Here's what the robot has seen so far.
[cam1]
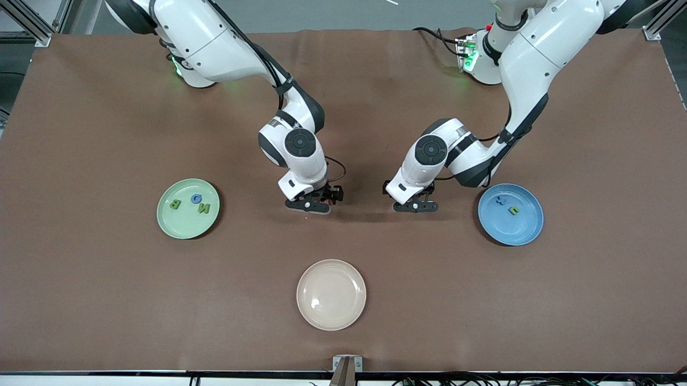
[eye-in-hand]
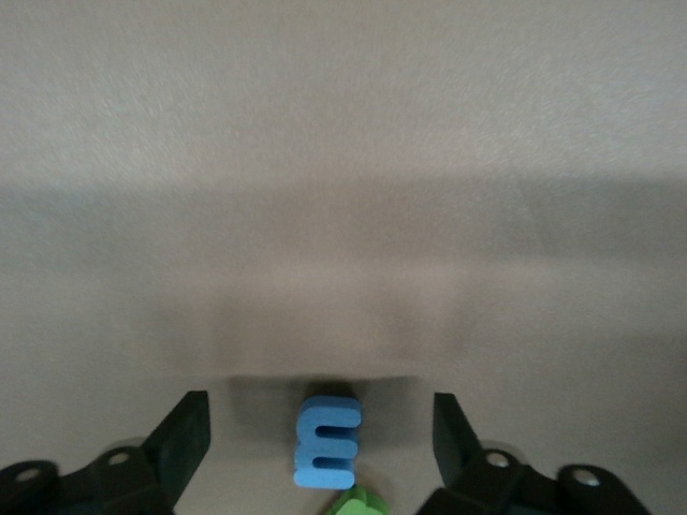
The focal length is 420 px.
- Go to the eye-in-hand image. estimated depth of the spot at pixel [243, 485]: 170 millimeters
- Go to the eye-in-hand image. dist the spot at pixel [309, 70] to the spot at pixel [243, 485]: 162 millimeters
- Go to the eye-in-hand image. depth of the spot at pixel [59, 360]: 157 millimeters
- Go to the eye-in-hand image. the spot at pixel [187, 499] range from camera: 171 millimeters
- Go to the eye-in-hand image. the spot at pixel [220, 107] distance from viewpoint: 139 millimeters
